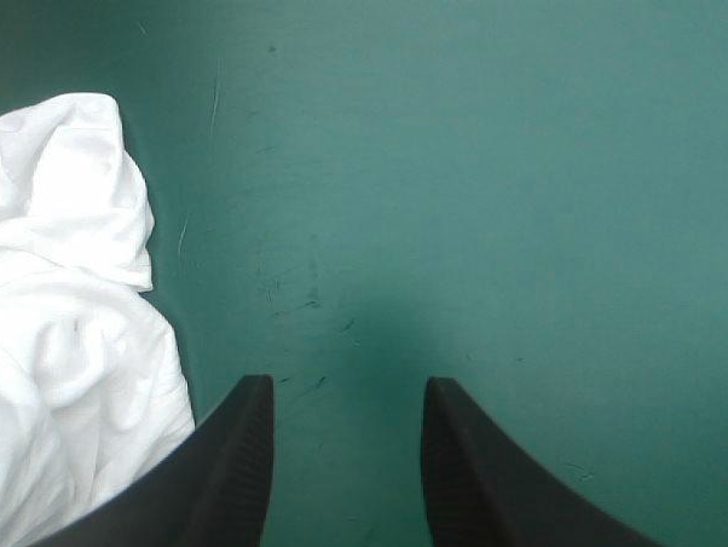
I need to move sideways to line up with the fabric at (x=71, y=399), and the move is 13.4 cm to the left.
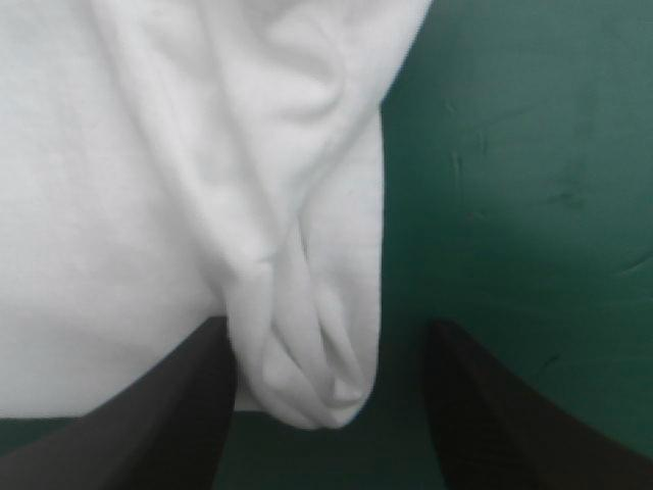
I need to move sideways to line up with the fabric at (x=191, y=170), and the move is 2.8 cm to the left.
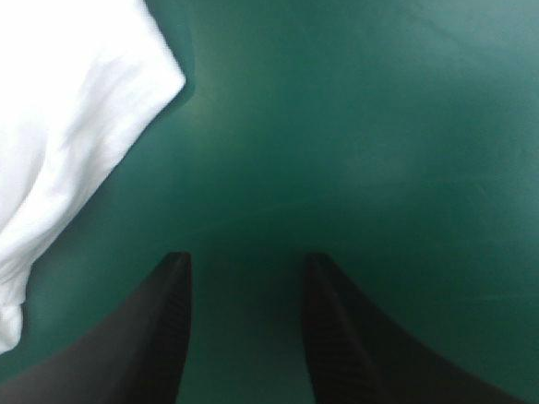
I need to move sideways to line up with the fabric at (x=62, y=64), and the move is 4.7 cm to the left.
